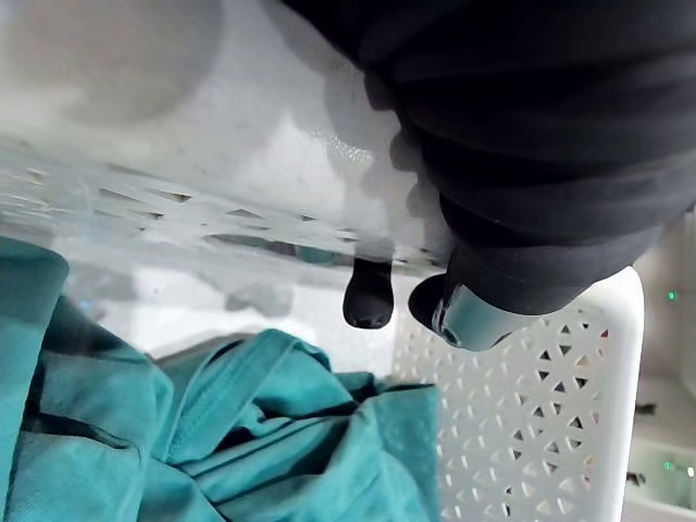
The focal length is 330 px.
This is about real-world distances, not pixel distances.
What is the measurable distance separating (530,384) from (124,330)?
21.1cm

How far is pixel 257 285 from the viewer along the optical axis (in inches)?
7.94

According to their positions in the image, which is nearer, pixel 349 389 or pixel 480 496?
pixel 480 496

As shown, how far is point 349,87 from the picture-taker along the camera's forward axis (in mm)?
51

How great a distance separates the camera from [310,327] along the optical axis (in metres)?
0.22

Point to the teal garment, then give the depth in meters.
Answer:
(219, 436), 0.159 meters

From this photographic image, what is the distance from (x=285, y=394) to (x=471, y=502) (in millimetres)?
128

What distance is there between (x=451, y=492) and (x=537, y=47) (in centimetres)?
23.8

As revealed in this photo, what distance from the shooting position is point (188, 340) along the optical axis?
0.18 metres

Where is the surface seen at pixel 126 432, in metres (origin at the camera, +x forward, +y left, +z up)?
(0.121, 0.084, -0.058)

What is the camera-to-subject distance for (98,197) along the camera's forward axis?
0.07 metres

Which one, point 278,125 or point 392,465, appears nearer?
point 278,125

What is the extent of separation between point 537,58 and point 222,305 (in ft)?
0.61

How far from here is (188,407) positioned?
0.513 feet

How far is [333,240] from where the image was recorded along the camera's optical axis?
94 millimetres

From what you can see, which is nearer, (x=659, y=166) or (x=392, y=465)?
(x=659, y=166)

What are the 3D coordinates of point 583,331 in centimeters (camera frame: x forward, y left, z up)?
(15.9, -10.9, -2.8)

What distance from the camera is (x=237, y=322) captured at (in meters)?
0.20
